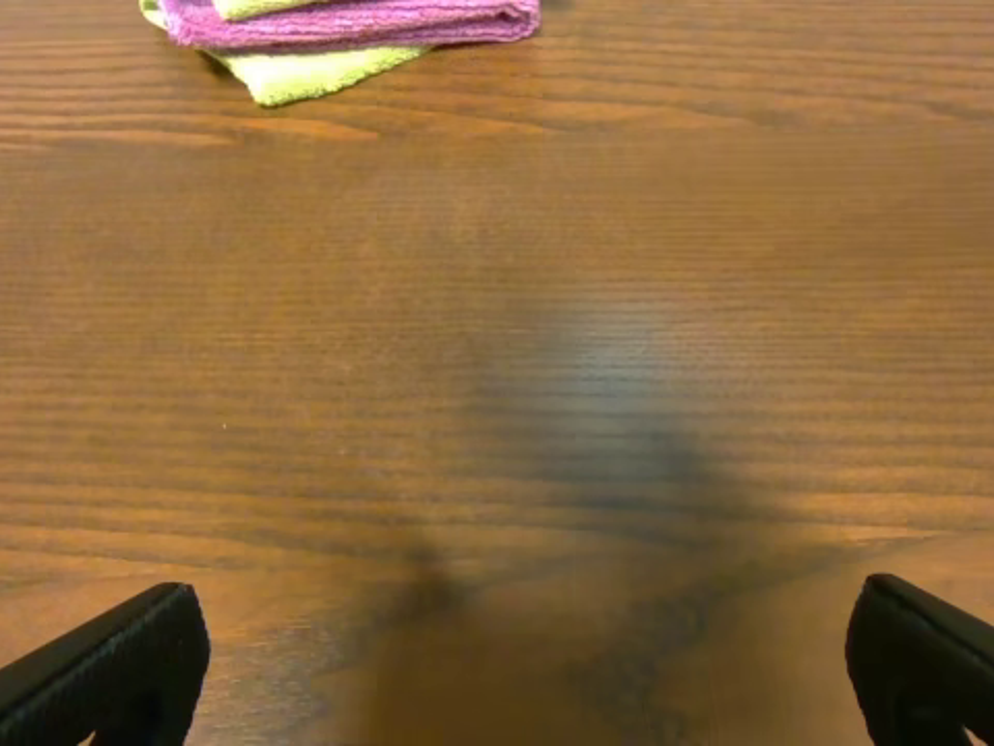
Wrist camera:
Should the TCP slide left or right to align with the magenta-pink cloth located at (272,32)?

left

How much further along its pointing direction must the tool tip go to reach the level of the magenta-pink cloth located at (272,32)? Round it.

around 10 inches

